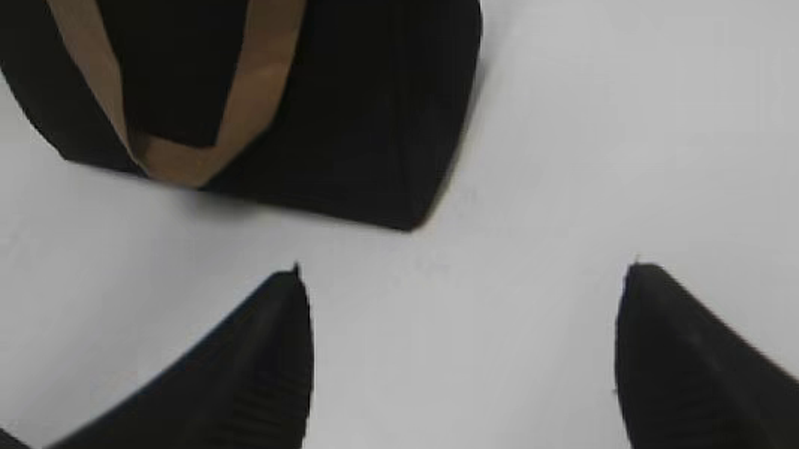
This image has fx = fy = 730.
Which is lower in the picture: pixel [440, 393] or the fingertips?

pixel [440, 393]

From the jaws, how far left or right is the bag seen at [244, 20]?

left by 9.6 centimetres

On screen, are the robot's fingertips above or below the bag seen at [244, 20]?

below

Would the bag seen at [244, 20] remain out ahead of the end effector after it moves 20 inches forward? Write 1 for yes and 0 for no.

0

